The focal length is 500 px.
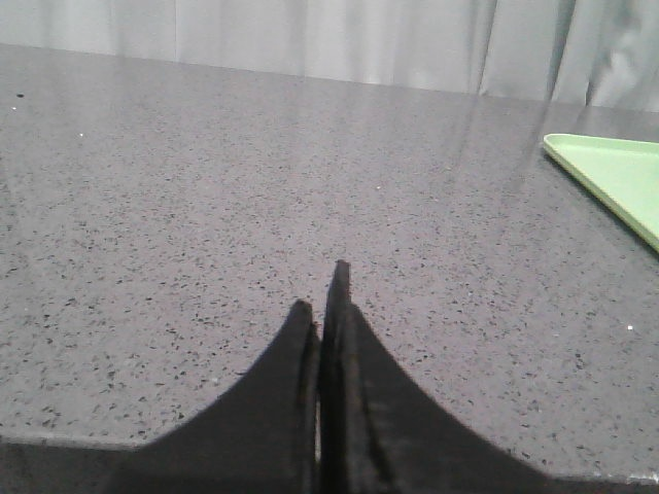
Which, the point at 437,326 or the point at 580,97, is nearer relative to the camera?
the point at 437,326

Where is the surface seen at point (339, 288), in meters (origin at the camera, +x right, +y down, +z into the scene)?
(0.002, 0.015, 0.121)

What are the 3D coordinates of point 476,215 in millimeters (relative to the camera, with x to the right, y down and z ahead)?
(105, -6, 364)

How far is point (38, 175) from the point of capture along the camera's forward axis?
1.157ft

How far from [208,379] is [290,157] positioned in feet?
0.86

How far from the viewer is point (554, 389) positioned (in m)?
0.21

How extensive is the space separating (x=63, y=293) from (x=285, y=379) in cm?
19.7

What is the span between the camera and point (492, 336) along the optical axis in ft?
0.80

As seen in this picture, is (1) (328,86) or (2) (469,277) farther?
(1) (328,86)

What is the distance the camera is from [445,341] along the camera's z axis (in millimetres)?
236

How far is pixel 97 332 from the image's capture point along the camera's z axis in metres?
0.22

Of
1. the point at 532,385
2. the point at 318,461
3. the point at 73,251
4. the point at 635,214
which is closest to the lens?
the point at 318,461

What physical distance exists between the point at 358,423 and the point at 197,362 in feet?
0.49

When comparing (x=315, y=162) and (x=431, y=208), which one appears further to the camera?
(x=315, y=162)

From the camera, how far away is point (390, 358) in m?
0.09

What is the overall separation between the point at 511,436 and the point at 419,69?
0.64 meters

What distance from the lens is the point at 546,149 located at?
501 millimetres

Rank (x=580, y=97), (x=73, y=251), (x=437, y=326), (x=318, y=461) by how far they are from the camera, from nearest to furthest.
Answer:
(x=318, y=461)
(x=437, y=326)
(x=73, y=251)
(x=580, y=97)

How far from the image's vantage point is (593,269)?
0.31 metres

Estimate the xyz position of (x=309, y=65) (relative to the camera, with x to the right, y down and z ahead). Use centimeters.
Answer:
(-3.1, -23.4, 74.5)

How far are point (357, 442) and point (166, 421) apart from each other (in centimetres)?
13.4

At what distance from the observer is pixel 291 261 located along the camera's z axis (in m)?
0.28

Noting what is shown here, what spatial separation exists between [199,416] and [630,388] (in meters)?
0.22
